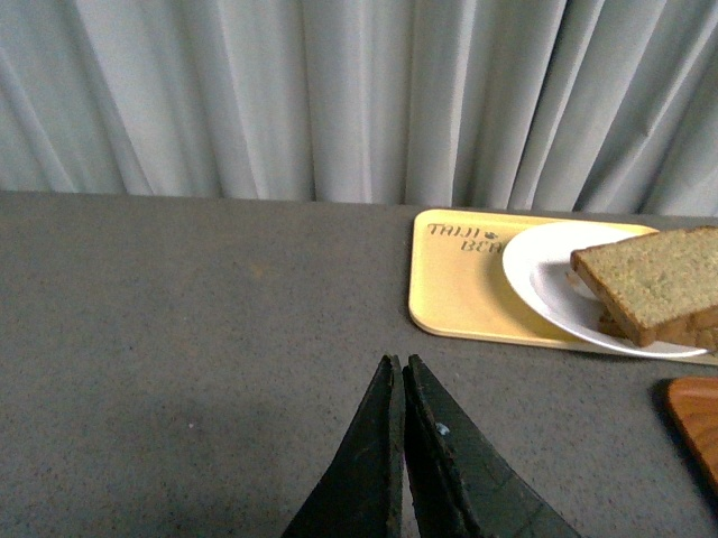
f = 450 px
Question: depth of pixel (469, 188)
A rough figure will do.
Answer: Depth: 0.64 meters.

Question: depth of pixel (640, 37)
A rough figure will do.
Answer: Depth: 0.46 meters.

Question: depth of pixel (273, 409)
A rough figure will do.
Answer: Depth: 0.34 meters.

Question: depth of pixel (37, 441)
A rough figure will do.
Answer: Depth: 0.32 meters.

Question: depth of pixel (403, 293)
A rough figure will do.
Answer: Depth: 0.46 meters.

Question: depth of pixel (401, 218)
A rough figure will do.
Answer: Depth: 0.60 meters.

